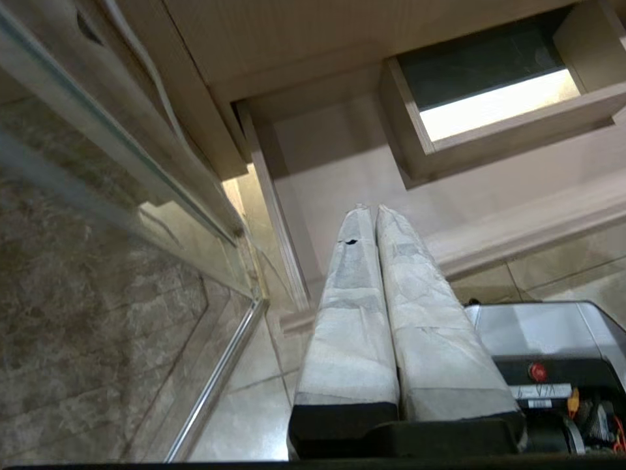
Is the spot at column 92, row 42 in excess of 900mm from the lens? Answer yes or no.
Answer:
no
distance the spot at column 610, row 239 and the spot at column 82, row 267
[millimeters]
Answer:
1221mm
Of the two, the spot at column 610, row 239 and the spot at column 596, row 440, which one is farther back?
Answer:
the spot at column 610, row 239
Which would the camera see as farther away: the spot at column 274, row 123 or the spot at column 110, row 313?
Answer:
the spot at column 110, row 313
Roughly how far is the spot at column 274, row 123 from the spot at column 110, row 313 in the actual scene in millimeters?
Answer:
548mm
